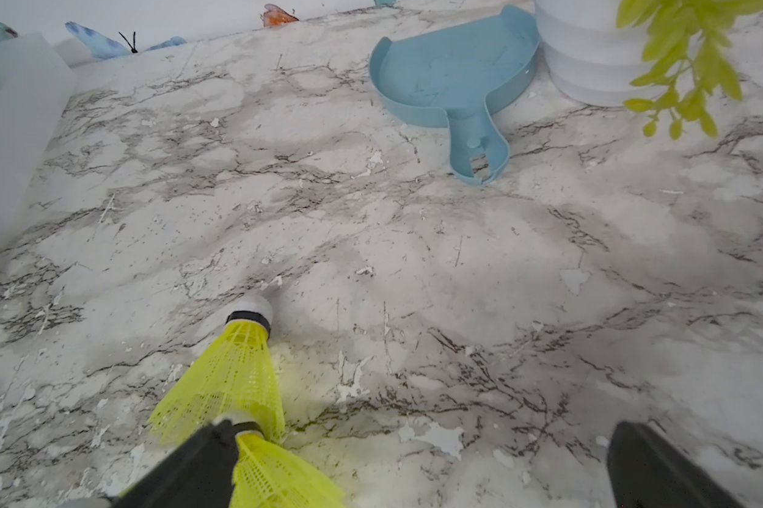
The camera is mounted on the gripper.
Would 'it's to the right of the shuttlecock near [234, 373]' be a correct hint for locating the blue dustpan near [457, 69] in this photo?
Yes
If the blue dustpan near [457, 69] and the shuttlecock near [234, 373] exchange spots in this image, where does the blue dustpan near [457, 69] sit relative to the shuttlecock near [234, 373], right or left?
Left
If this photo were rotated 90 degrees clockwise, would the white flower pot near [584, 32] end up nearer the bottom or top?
Bottom
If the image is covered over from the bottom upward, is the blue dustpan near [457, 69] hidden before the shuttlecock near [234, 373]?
No
